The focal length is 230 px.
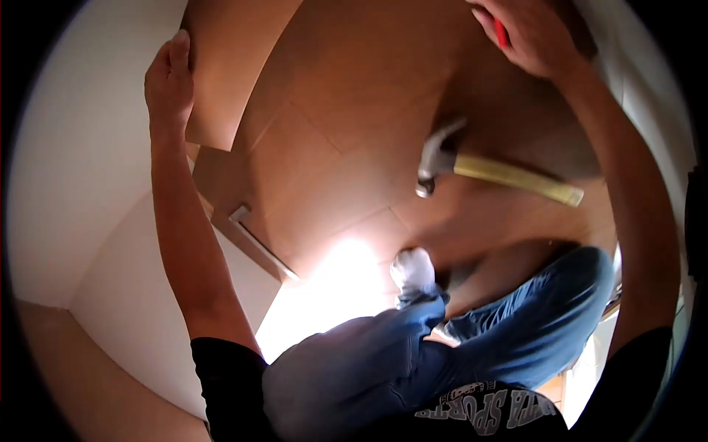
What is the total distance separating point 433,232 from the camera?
1.358 feet

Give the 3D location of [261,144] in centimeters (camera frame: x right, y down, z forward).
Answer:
(-17.4, -14.5, 37.8)

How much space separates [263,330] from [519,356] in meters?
0.72

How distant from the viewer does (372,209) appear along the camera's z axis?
0.42 meters

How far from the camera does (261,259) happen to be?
2.384 feet

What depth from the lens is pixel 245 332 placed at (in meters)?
0.25

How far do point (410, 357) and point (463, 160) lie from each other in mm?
271

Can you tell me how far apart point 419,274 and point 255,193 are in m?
0.41

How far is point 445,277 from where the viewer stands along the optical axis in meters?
0.54

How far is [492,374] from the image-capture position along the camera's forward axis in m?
0.26

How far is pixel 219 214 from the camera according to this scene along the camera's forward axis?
62.4 centimetres

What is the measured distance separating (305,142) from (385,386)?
363 mm

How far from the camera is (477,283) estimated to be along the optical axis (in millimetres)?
493

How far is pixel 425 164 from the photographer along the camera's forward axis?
29.0 cm

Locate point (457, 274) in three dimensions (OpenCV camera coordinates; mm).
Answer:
(245, 124, 506)

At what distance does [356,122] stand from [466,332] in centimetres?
62.2

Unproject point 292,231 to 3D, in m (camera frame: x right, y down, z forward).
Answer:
(-0.159, 0.020, 0.551)
